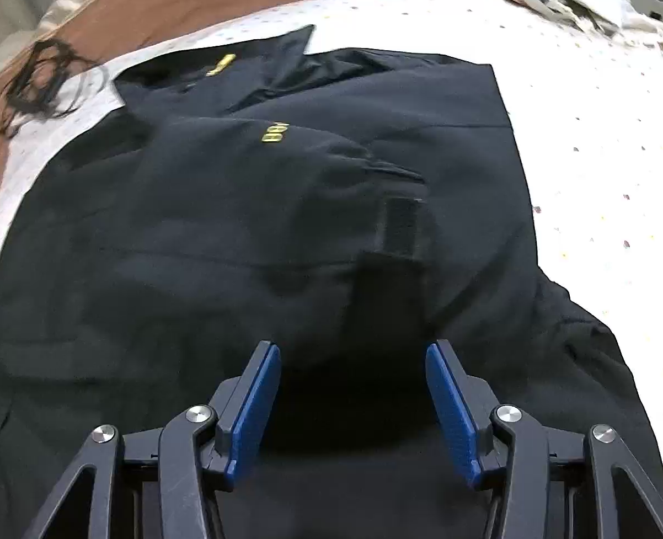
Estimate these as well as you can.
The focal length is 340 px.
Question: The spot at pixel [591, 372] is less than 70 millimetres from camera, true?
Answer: no

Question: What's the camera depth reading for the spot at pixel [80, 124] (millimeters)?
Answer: around 378 millimetres

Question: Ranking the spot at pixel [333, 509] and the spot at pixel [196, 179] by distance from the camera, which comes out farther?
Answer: the spot at pixel [196, 179]

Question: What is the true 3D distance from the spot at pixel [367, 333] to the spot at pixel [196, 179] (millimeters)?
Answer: around 133 millimetres

